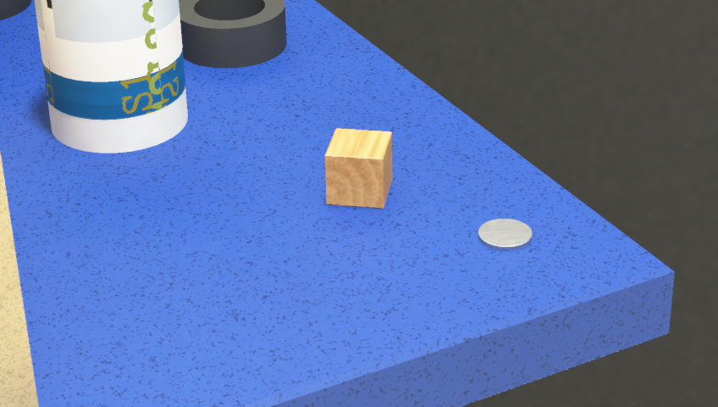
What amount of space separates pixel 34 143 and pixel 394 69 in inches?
6.33

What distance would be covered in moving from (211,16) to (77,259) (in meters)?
0.198

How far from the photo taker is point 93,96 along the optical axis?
0.621 metres

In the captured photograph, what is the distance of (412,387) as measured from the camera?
0.517 m

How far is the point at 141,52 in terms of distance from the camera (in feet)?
2.023

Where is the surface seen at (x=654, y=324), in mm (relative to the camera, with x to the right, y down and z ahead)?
(105, 43, 561)

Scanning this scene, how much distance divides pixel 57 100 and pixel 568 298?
0.739 feet

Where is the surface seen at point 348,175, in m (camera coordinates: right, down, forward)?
(-0.004, -0.010, 0.586)

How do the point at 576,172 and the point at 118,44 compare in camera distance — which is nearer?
the point at 118,44

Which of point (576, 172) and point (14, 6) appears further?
point (576, 172)

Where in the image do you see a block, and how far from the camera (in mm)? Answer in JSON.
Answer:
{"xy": [358, 168], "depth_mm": 584}

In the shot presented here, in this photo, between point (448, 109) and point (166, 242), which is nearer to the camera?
point (166, 242)

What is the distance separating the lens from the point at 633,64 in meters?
1.077

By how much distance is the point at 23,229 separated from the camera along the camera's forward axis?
1.914 ft

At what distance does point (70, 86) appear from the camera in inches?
24.50

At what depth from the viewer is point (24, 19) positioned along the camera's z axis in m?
0.751

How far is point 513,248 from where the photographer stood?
564 mm

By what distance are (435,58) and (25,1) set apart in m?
0.614
